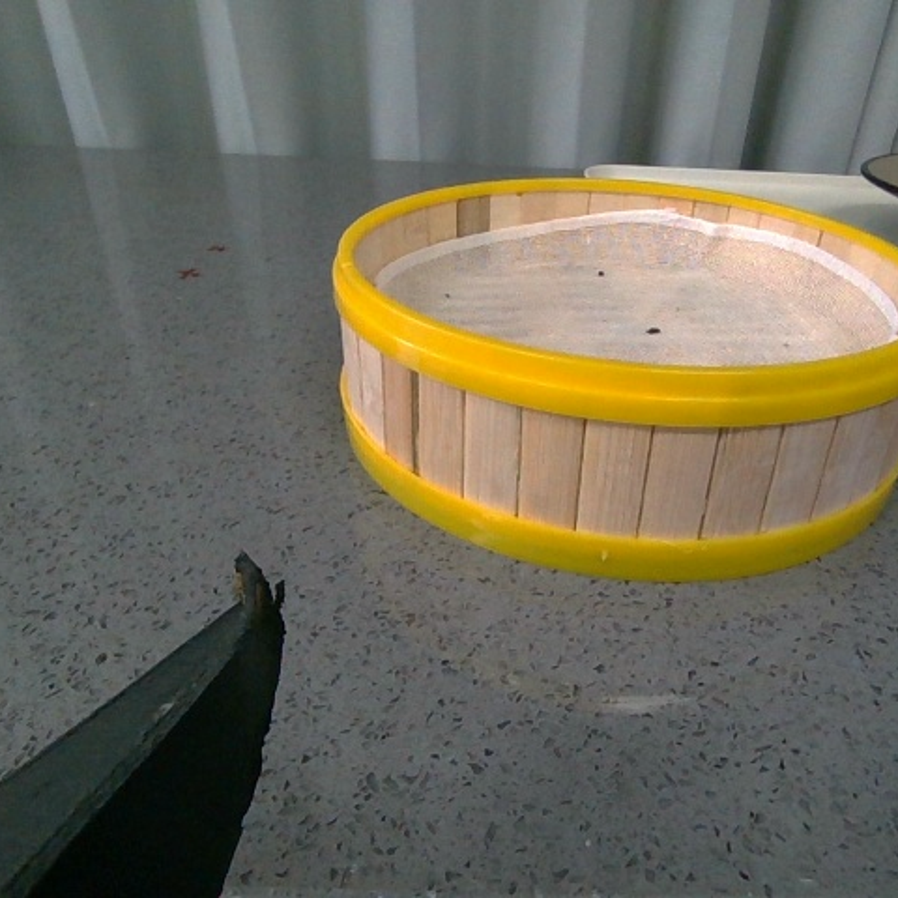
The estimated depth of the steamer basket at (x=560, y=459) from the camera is 20.3cm.
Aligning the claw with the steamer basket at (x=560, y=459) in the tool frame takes 0.3cm right and 3.2cm down.
